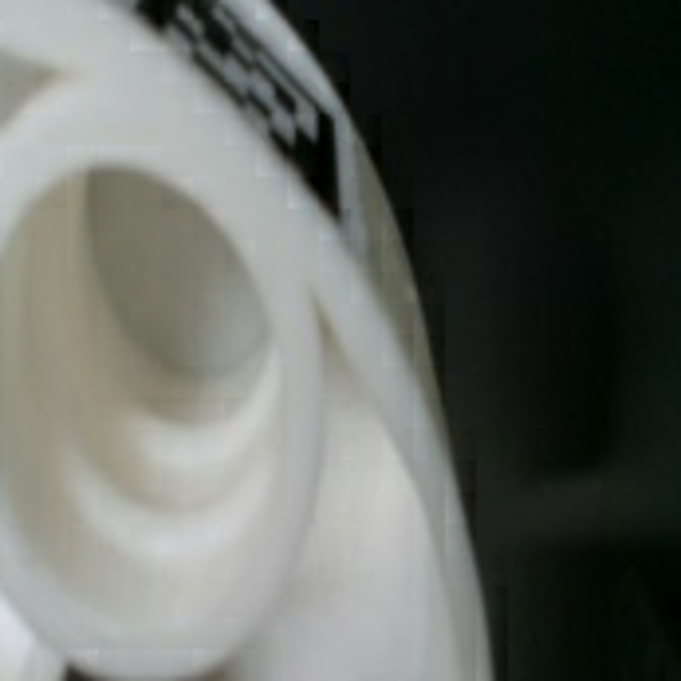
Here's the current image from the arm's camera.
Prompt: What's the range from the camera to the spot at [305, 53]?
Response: 0.077 meters

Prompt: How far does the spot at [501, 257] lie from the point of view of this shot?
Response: 0.085 meters

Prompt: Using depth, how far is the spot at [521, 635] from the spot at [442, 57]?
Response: 0.055 meters

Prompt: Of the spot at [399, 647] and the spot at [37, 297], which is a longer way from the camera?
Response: The spot at [399, 647]

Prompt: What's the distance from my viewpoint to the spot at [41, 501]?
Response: 0.063 meters

